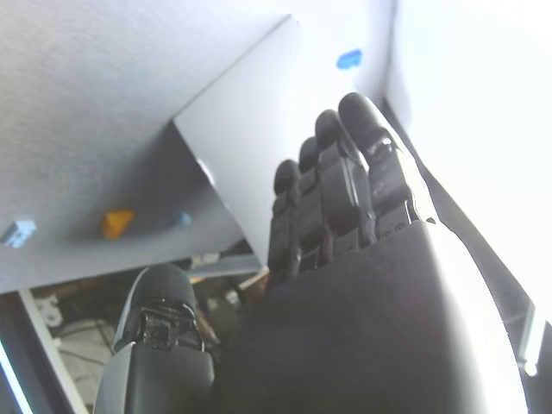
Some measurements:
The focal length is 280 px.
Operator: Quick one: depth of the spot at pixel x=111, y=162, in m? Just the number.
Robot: 0.269
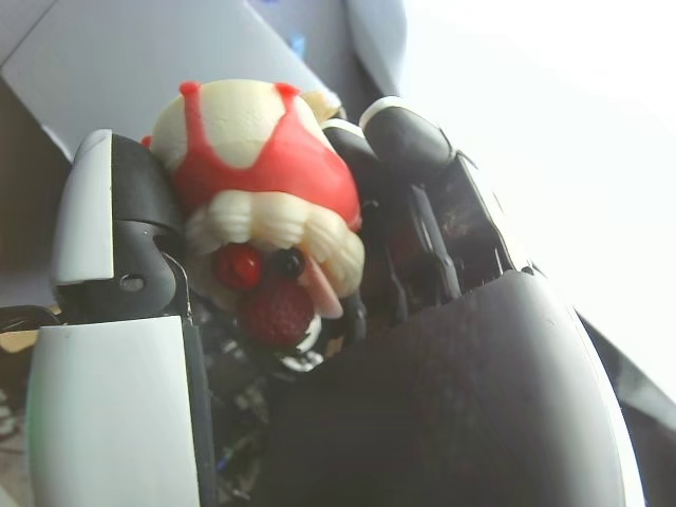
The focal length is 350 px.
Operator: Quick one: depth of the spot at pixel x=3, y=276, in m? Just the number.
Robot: 0.355
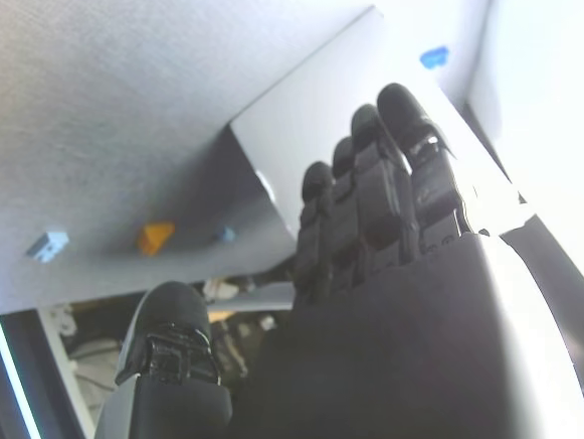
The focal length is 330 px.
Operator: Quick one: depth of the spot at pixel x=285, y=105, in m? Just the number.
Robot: 0.256
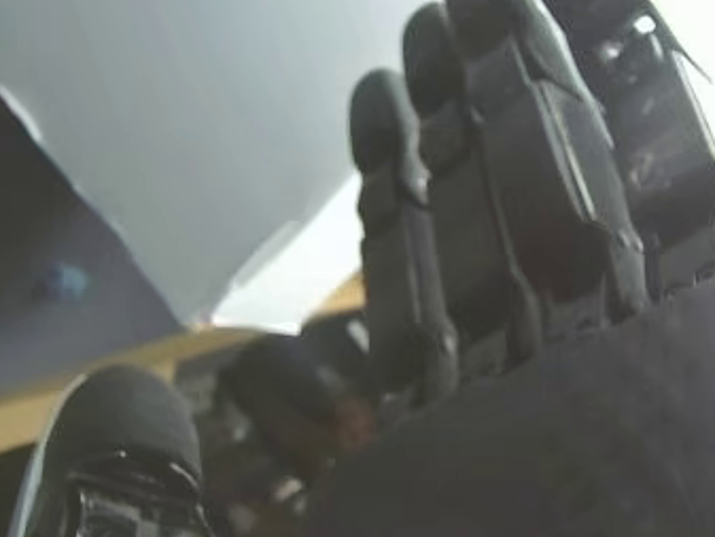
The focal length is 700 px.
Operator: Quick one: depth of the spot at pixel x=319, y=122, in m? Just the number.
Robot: 0.217
